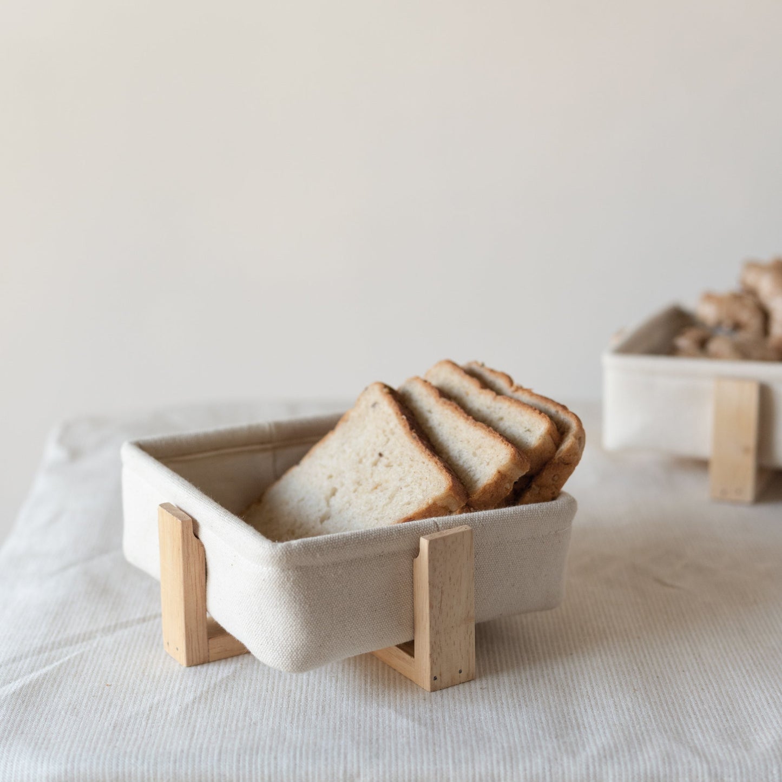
<question>What's the as-the-crow-flies distance from the fabric bread basket at <321, 569> to the slice of bread at <360, 477> in inches? Round it.</question>
<answer>About 5 in, straight-line.</answer>
<question>Depth to the fabric bread basket at <321, 569>, please. Answer in inches. Round it.</question>
<answer>The camera is 29 in from the fabric bread basket at <321, 569>.</answer>
<question>Estimate the actual length of the fabric bread basket at <321, 569>. Answer in inches. Round it.</question>
<answer>Looks like 10 in.</answer>
<question>Give the true size of the slice of bread at <360, 477> along its longest axis. Answer in inches. Round it.</question>
<answer>I make the slice of bread at <360, 477> about 5 in.</answer>
<question>Tell me how far into the scene the slice of bread at <360, 477> sits, measured from the camera. Answer in inches. Round it.</question>
<answer>Depth: 34 in.</answer>
